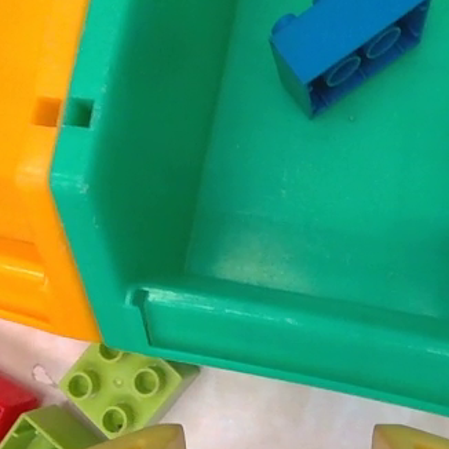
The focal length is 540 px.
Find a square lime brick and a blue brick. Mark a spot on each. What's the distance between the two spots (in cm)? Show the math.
Square lime brick: at (120, 389), depth ≈ 17.6 cm
Blue brick: at (362, 24), depth ≈ 16.0 cm
Difference across the image ≈ 13.6 cm
Depth difference = 17.6 − 16.0 = 1.6 cm
Straight-line distance = √(difference across the image² + depth difference²) = √(13.6² + 1.6²) = 13.7 cm
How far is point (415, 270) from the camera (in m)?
0.182
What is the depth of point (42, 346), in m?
0.202
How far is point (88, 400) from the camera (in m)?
0.177
